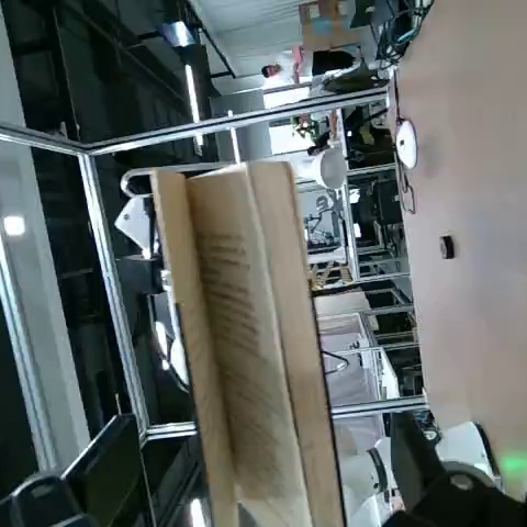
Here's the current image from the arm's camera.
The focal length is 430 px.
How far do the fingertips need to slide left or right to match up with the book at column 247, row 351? Left 1.1 cm.
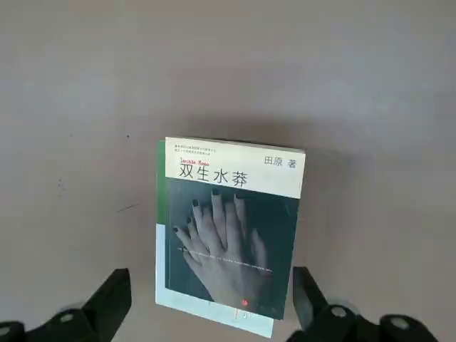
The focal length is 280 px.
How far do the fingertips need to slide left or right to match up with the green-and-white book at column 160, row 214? Left 8.4 cm.
